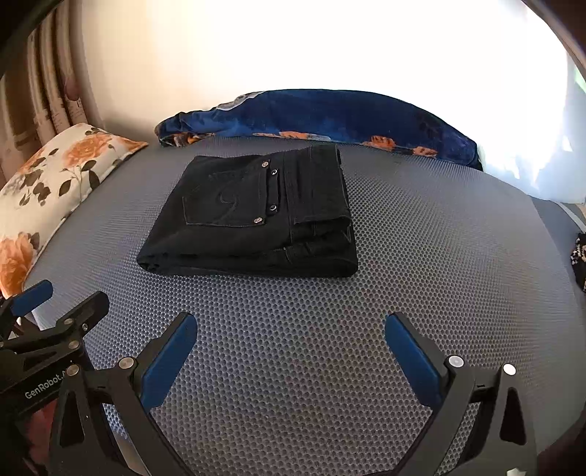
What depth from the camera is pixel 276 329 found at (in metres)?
0.200

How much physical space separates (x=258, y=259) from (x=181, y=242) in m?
0.087

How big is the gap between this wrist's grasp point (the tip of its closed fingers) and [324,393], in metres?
0.094

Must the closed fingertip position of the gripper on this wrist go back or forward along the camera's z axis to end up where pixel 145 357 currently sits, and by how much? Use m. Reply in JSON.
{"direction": "back", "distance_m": 0.064}

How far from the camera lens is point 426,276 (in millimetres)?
227

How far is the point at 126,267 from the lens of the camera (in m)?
0.254

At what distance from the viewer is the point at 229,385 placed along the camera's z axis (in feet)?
0.538

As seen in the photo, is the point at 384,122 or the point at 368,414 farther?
the point at 384,122

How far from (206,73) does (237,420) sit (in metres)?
0.718

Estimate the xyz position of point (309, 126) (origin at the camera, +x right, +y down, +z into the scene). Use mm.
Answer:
(37, -253, 427)

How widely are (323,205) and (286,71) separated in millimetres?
420

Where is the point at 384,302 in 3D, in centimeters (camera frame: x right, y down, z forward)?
(9.6, 5.7, 21.4)

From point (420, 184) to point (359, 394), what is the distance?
0.345 meters

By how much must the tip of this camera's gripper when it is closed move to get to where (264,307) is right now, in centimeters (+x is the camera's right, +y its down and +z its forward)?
(-2.8, 2.3, 8.5)

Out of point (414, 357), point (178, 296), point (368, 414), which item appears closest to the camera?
point (414, 357)

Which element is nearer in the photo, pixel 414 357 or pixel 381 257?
pixel 414 357

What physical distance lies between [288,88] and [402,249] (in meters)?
0.455

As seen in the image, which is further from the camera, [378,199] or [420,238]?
[378,199]

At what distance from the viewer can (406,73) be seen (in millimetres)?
348

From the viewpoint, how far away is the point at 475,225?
272 millimetres

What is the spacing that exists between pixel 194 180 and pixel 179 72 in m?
0.473

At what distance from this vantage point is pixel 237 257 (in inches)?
8.44

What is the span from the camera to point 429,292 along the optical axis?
0.213m

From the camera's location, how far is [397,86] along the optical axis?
37.7cm

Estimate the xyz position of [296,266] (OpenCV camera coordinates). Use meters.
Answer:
(0.005, 0.020, 0.219)

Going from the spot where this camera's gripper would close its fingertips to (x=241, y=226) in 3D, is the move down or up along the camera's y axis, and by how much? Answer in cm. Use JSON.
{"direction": "up", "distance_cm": 5.8}

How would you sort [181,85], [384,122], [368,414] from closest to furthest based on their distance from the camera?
[368,414], [384,122], [181,85]
